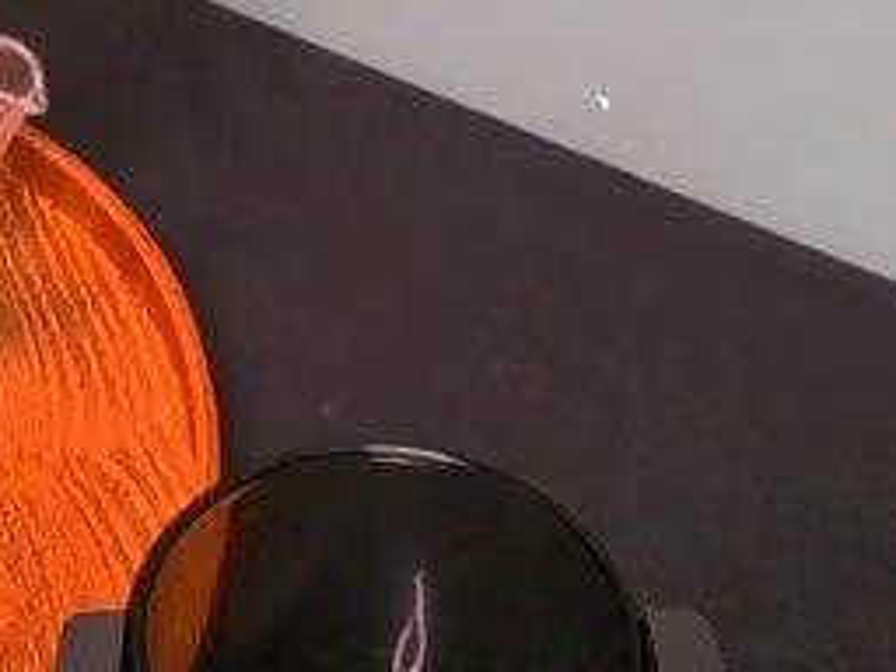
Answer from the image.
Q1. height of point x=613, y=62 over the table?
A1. 27 mm

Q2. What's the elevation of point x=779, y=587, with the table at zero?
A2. 0 mm

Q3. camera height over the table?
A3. 198 mm

